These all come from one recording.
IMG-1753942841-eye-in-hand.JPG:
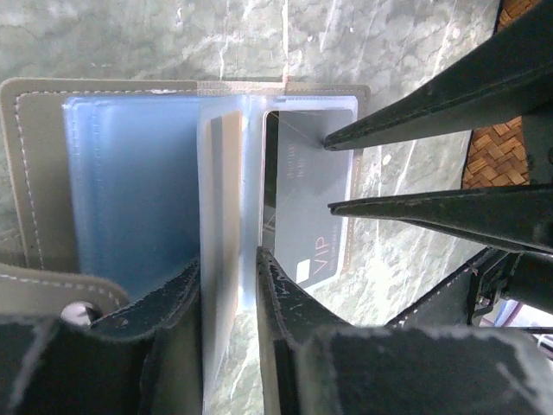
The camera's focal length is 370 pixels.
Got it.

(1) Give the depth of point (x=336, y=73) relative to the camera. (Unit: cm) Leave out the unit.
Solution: 18.1
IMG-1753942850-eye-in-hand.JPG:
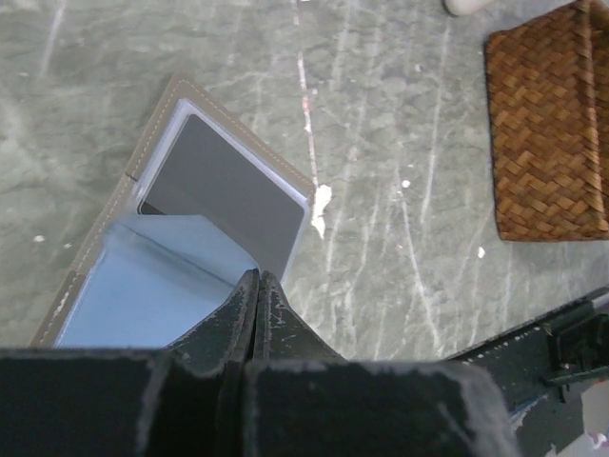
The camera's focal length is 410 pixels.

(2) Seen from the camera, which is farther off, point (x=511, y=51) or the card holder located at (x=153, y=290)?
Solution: point (x=511, y=51)
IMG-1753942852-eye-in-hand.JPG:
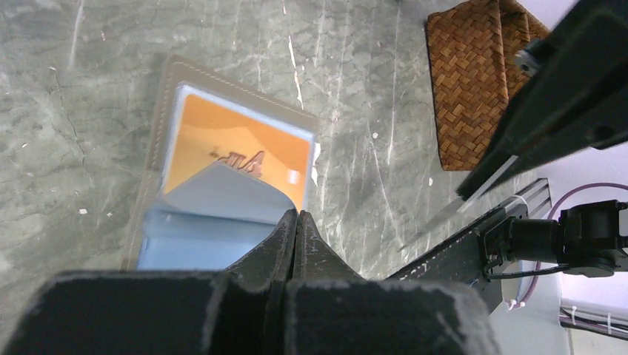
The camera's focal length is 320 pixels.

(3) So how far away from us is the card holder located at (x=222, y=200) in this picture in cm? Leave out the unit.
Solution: 19.4
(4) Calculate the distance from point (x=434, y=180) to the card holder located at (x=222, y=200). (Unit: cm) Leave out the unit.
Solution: 26.3
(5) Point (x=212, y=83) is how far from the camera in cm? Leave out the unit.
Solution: 20.0
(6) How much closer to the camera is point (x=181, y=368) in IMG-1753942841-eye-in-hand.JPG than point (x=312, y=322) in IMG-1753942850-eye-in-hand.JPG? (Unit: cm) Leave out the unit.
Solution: 16.2
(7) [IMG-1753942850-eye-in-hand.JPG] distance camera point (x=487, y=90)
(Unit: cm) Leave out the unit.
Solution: 38.3
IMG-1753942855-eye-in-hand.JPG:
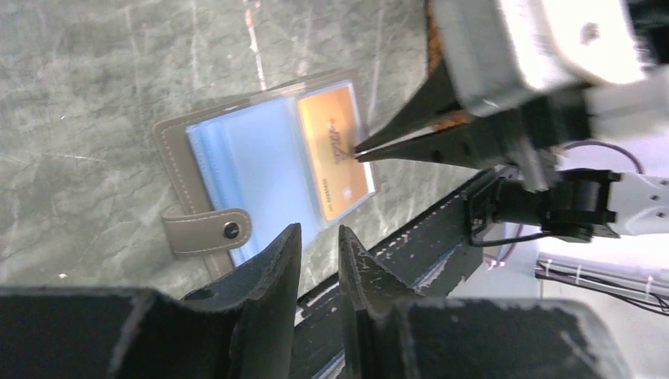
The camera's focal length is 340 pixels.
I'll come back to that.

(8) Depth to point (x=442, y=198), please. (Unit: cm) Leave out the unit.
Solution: 40.3
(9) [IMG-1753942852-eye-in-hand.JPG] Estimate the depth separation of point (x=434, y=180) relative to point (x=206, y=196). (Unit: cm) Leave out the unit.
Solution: 18.1
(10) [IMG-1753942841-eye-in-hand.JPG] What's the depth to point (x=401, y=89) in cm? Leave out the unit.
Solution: 22.2
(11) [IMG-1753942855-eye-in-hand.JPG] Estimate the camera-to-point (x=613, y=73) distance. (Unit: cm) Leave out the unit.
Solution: 8.5
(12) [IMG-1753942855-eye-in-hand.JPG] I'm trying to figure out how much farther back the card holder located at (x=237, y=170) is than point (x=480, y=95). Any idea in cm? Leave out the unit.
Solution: 8.7
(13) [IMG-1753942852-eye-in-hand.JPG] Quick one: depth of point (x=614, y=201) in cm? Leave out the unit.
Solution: 39.8
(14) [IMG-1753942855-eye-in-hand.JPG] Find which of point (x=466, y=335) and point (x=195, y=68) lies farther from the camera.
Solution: point (x=195, y=68)
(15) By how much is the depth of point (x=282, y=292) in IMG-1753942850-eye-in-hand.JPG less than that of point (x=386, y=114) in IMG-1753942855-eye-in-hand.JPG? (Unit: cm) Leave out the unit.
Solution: 18.6
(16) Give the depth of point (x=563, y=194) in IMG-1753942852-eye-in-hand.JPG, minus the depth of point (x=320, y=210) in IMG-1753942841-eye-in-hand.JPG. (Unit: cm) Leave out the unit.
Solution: 50.1
